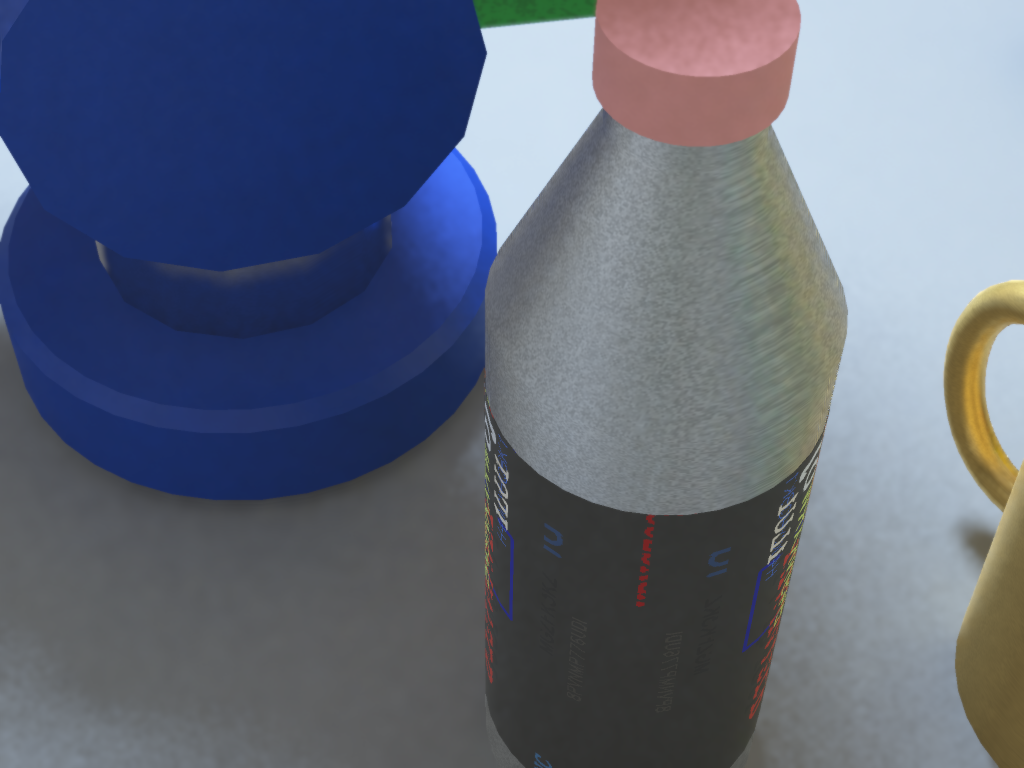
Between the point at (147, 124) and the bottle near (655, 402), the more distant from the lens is the point at (147, 124).
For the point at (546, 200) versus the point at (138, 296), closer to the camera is the point at (546, 200).
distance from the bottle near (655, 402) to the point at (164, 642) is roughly 7 inches
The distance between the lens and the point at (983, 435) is 17 inches.
